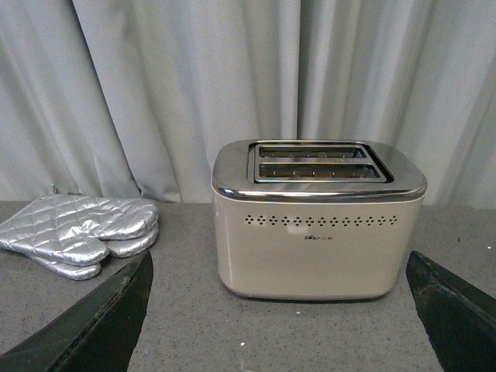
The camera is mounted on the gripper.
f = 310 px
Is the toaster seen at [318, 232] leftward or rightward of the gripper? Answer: Right
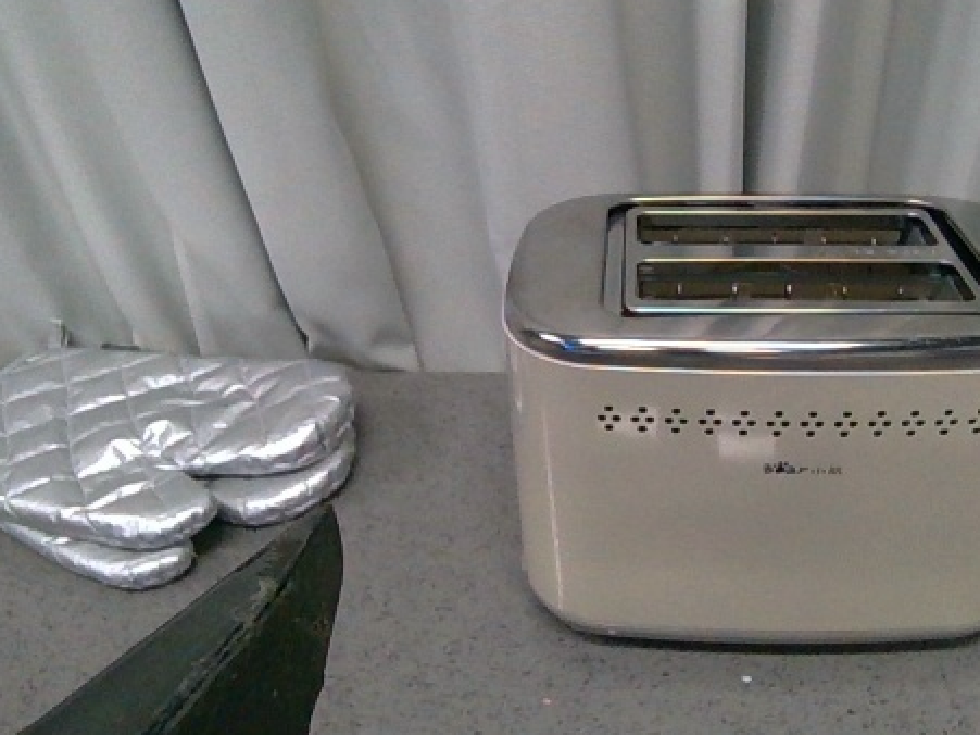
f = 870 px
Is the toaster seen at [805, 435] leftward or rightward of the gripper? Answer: Right
